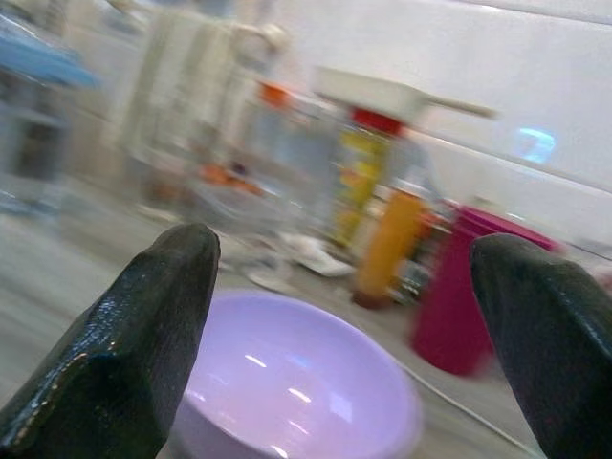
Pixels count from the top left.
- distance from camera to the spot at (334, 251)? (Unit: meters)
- 0.536 m
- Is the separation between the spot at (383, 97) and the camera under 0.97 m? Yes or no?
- yes
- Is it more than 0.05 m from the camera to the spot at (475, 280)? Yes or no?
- yes
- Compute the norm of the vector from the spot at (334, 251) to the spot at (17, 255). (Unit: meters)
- 0.352 m
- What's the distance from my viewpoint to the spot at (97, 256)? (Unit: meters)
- 0.378 m
